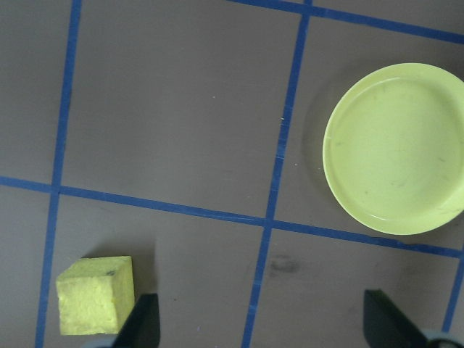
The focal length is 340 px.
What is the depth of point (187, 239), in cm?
38.5
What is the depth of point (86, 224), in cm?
38.1
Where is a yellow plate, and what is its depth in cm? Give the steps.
Position in the image: (394, 146)
Opposite edges: (393, 65), (393, 233)
Size in pixels = 233 − 65 = 168 px
Real size ≈ 18.3 cm
Distance = focal length × real size / size in pixels = 340 × 18.3 / 168 = 37.0 cm
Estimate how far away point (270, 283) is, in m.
0.393
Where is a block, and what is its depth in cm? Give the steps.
Position in the image: (96, 288)
Opposite edges: (93, 258), (97, 333)
Size in pixels = √((97 − 93)² + (333 − 258)²) = 75 px
Real size ≈ 7.8 cm
Distance = focal length × real size / size in pixels = 340 × 7.8 / 75 = 35.4 cm
